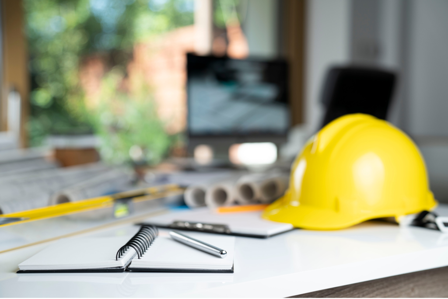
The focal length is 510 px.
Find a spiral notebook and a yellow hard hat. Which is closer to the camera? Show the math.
Spiral notebook: pixel (130, 254), depth ≈ 64.8 cm
Yellow hard hat: pixel (354, 176), depth ≈ 81.5 cm
Depths: 64.8 < 81.5
Closer to the camera: spiral notebook
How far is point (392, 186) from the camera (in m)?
0.828
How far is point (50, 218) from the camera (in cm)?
76.0
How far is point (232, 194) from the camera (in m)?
0.960
